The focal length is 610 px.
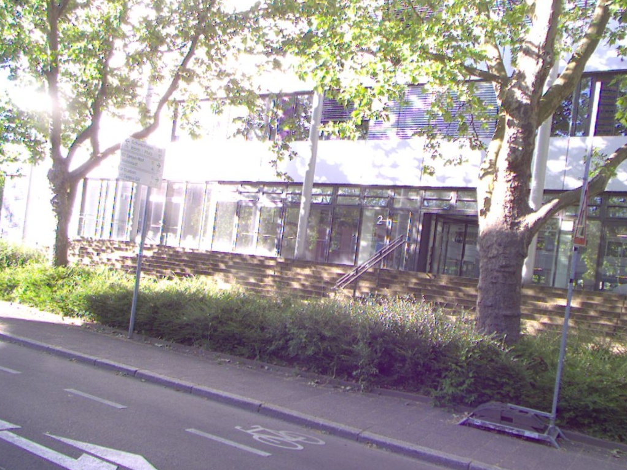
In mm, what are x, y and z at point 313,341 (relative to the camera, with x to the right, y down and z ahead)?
(-4, 1604, 9350)

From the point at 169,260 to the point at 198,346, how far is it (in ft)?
39.0

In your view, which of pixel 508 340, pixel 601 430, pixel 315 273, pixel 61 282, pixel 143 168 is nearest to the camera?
pixel 601 430

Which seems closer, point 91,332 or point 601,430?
point 601,430

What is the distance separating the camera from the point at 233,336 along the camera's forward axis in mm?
10338

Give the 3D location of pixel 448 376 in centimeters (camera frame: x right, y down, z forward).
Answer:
(185, 187, 820)

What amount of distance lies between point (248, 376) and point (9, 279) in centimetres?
768

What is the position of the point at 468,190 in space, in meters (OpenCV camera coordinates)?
(5.55, -1.49, 21.94)

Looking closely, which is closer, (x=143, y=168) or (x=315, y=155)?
(x=143, y=168)

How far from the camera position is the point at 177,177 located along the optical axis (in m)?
29.2

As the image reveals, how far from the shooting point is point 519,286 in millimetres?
8628

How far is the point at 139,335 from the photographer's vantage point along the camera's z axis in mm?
11405

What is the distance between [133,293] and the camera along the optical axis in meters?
12.3

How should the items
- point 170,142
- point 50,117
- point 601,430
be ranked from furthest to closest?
1. point 170,142
2. point 50,117
3. point 601,430

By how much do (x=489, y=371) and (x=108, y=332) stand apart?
7429mm

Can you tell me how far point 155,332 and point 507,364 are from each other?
6526 mm

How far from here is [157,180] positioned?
37.8 ft

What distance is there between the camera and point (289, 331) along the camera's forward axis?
9.63m

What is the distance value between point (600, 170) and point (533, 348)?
258 cm

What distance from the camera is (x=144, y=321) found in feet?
37.2

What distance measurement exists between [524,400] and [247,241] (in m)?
22.7

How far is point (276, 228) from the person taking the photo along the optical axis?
103 feet

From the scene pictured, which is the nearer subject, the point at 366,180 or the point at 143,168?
the point at 143,168
